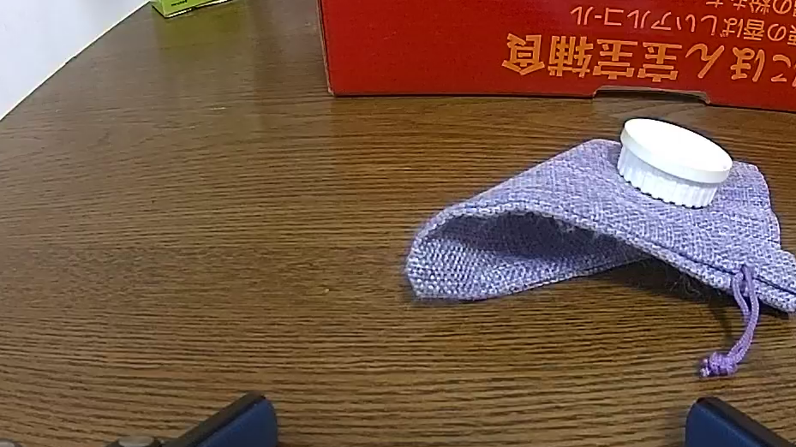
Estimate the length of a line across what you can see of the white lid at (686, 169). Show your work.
True size ~ 3.8 cm
Edges: (620, 147), (724, 182)
Size in the image = sqrt((724 - 620)**2 + (182 - 147)**2) = 110 px
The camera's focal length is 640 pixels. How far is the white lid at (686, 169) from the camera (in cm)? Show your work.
Distance from the camera = focal length * true size / size in the image = 640 * 3.8 / 110 = 22.1 cm
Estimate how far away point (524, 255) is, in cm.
19.6
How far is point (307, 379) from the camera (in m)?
0.170
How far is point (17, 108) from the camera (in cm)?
32.9
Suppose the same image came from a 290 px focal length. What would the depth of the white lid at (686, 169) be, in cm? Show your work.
Distance from the camera = focal length * true size / size in the image = 290 * 3.8 / 110 = 10.0 cm
